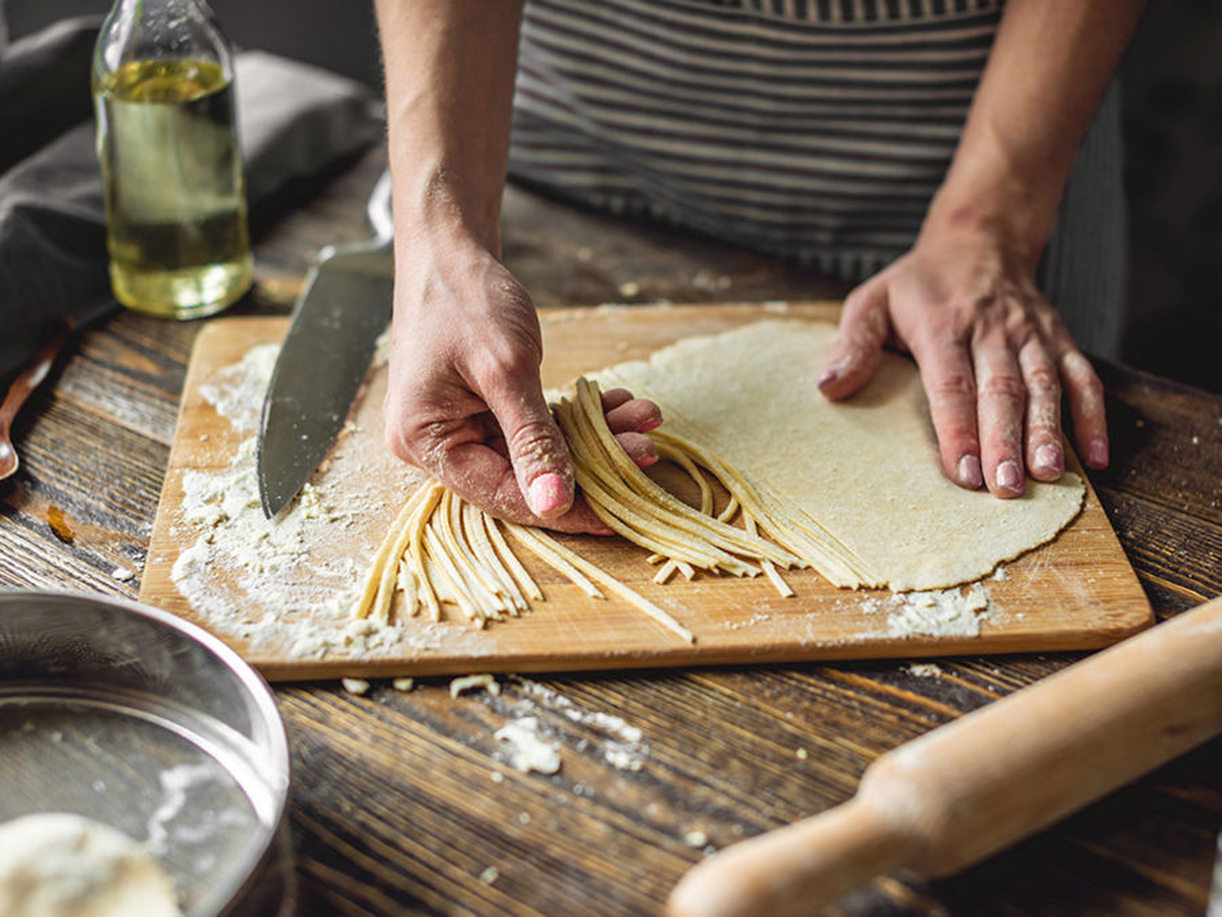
Physically, the wooden cutting board is about 39.5 centimetres in length.
Weighing the wooden cutting board against the kitchen knife near (x=325, y=355) for camera distance, the nearer is the wooden cutting board.
The kitchen knife near (x=325, y=355) is approximately 4.2 centimetres in width.
From where the picture was taken, the rolled pasta dough is about 73.4 centimetres away.
